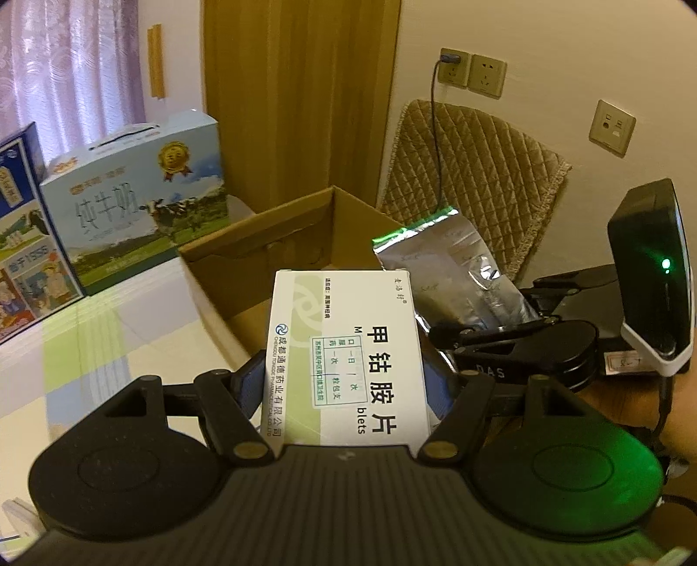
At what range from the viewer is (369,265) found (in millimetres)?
425

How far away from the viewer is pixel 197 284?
0.262m

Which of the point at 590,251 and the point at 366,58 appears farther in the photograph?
the point at 366,58

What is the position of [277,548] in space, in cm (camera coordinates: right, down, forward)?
(-1.0, 4.1, 3.6)

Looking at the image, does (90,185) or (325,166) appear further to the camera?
(325,166)

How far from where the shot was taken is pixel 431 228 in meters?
0.265

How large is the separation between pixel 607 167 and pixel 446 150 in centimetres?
36.9

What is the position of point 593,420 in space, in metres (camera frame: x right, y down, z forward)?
(0.061, 0.035, 0.057)

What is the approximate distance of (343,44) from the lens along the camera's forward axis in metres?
0.595

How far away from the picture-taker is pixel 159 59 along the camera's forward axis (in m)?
0.612

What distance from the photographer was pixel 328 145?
74.7cm

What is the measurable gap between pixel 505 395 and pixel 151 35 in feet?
3.340

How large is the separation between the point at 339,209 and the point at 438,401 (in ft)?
1.097

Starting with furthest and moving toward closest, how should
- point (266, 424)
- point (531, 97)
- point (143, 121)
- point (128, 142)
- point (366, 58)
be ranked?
1. point (143, 121)
2. point (366, 58)
3. point (531, 97)
4. point (128, 142)
5. point (266, 424)

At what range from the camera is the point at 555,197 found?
53.2 cm

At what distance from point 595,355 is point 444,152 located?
2.169ft

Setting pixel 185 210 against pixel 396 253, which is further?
pixel 185 210

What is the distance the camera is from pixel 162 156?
1.222 feet

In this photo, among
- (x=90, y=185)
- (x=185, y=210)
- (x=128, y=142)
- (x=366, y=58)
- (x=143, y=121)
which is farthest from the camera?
(x=143, y=121)

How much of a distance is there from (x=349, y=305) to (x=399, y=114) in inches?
31.36

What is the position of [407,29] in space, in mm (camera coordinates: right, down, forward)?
(154, -635, 641)

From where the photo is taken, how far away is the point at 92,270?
0.381 metres

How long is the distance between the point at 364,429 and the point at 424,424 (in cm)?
2.5
